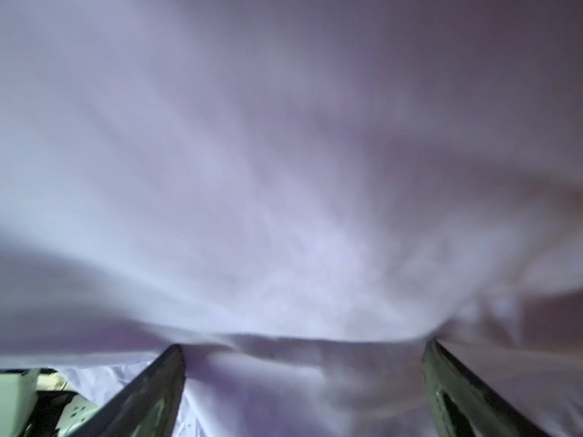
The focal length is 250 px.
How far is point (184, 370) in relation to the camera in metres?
0.102

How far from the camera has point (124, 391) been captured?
7.6cm

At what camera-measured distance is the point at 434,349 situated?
8.8 centimetres

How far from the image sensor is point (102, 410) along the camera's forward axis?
0.228 feet

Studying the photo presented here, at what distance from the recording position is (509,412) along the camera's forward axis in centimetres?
6.0

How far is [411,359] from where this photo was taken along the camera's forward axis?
0.336 feet

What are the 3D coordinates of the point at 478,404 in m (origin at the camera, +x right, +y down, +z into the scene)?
(0.050, 0.046, 0.064)

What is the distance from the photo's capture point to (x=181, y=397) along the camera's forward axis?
0.100 metres

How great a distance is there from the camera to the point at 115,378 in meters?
0.117

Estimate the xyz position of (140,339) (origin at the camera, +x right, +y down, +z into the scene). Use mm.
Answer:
(-59, 45, 98)

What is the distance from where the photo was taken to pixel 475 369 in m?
0.104
